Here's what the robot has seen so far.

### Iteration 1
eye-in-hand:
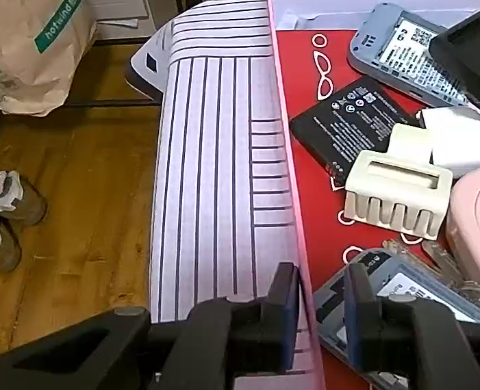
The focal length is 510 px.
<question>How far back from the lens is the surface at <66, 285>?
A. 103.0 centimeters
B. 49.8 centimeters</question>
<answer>A. 103.0 centimeters</answer>
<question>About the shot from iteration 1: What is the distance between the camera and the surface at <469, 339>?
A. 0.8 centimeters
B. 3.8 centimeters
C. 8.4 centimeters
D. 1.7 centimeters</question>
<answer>C. 8.4 centimeters</answer>
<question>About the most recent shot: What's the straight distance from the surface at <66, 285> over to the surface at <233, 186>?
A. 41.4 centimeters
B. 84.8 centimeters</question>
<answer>B. 84.8 centimeters</answer>

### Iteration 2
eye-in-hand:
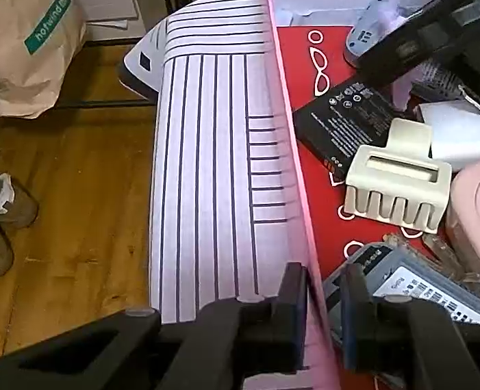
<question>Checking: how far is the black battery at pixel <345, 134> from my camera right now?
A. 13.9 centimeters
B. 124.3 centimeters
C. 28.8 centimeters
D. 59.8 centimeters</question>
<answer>C. 28.8 centimeters</answer>
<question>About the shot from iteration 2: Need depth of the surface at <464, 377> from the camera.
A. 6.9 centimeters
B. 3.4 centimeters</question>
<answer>A. 6.9 centimeters</answer>
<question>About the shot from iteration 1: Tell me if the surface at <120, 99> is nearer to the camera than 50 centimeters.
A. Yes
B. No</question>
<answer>B. No</answer>
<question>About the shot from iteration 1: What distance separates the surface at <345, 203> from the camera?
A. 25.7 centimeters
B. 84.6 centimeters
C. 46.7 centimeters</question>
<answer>A. 25.7 centimeters</answer>
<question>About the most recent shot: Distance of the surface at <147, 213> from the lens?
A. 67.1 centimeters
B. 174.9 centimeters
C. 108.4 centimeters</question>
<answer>C. 108.4 centimeters</answer>
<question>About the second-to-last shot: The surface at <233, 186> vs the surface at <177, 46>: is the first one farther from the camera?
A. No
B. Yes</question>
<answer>A. No</answer>
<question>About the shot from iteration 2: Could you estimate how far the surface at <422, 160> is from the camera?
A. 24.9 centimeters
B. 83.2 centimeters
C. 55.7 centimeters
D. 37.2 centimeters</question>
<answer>A. 24.9 centimeters</answer>
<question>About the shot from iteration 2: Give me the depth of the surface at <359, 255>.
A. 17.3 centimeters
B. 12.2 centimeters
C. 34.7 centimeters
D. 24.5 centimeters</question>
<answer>D. 24.5 centimeters</answer>
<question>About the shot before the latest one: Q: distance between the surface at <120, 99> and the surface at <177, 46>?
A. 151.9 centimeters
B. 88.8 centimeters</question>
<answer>B. 88.8 centimeters</answer>
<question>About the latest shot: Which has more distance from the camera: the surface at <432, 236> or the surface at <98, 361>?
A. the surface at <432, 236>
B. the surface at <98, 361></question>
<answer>A. the surface at <432, 236></answer>
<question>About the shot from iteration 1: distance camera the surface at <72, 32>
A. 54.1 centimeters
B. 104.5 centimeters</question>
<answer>B. 104.5 centimeters</answer>
